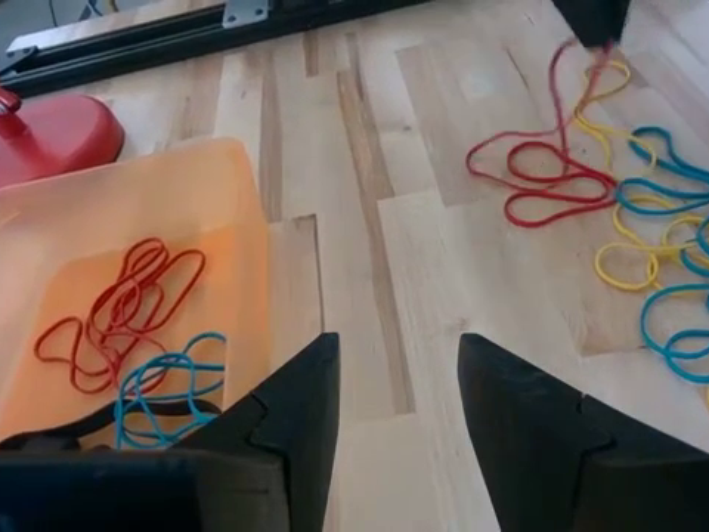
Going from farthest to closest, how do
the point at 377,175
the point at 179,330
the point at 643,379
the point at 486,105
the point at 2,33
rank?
the point at 2,33, the point at 486,105, the point at 377,175, the point at 179,330, the point at 643,379

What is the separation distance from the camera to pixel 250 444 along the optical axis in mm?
59

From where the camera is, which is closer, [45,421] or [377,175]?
[45,421]

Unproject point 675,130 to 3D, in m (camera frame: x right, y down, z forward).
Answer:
(0.219, -0.092, 0.323)

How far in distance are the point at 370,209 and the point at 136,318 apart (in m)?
0.169

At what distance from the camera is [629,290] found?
0.256m

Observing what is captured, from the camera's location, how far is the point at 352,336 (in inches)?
10.67

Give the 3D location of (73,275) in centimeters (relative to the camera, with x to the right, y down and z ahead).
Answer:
(-20.2, 0.7, 34.3)

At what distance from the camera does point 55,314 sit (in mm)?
322

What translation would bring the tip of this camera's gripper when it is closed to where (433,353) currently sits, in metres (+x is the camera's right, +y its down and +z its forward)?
(0.031, 0.027, 0.146)

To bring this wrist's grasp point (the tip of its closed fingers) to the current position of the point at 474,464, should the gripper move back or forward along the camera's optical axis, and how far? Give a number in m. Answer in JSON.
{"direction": "forward", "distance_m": 0.108}

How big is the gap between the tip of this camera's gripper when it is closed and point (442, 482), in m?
0.135

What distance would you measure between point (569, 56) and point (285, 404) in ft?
1.392

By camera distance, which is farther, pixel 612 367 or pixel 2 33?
pixel 2 33

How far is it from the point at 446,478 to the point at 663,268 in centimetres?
16.5

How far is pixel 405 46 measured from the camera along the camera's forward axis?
17.79 inches

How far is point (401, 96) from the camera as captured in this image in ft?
1.330

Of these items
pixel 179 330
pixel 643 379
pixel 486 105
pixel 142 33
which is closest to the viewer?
pixel 643 379

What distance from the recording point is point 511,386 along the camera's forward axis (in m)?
0.077

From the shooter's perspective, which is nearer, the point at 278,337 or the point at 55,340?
the point at 278,337

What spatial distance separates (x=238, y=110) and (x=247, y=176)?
0.565 ft

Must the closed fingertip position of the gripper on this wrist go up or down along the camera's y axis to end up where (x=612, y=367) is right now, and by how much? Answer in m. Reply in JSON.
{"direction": "down", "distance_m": 0.030}

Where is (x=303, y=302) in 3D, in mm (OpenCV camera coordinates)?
(-31, 22, 292)

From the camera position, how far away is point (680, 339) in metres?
0.234

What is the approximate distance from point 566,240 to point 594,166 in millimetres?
70

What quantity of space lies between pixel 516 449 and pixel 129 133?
472mm

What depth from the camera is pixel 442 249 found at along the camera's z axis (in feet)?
0.977
